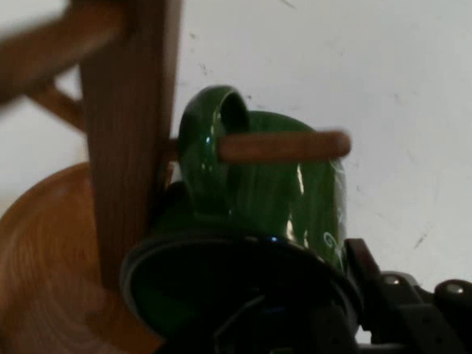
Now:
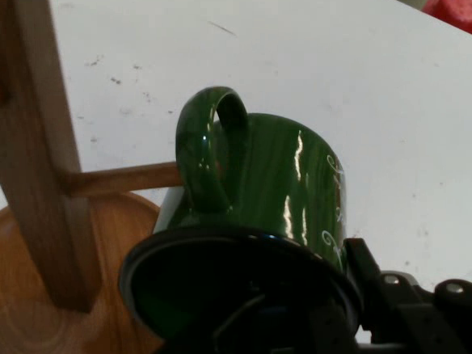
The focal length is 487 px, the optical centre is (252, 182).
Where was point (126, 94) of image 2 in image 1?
[182, 63]
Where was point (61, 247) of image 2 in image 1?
[136, 222]
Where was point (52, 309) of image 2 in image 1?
[100, 289]
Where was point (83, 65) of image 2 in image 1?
hidden
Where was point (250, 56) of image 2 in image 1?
[312, 34]
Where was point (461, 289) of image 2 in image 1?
on the gripper
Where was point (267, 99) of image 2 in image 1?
[330, 80]
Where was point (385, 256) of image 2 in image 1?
[455, 261]
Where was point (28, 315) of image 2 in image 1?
[73, 294]
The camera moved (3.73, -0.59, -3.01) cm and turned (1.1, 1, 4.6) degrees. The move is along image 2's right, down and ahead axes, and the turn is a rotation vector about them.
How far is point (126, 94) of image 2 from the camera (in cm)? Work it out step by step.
Same point in image 1: (182, 63)
Lens distortion: small
Corrected for the turn = (182, 63) rotated by (-1.1, -1, -4.6) degrees = (165, 79)
Disparity in x = 165 - 126 = 39 px
Pixels from centre = 165 - 252 = -87 px
Depth = (focal length * move right - pixels from centre * move ahead) / disparity = (487 * 3.73 - (-87) * (-3.01)) / 39 = (1816.51 - 261.87) / 39 = 1554.64 / 39 = 39.9 cm
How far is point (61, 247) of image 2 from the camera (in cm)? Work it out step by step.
Same point in image 1: (136, 222)
Lens distortion: small
Corrected for the turn = (136, 222) rotated by (-1.1, -1, -4.6) degrees = (131, 241)
Disparity in x = 131 - 61 = 70 px
Pixels from centre = 131 - 252 = -121 px
Depth = (focal length * move right - pixels from centre * move ahead) / disparity = (487 * 3.73 - (-121) * (-3.01)) / 70 = (1816.51 - 364.21) / 70 = 1452.3 / 70 = 20.7 cm
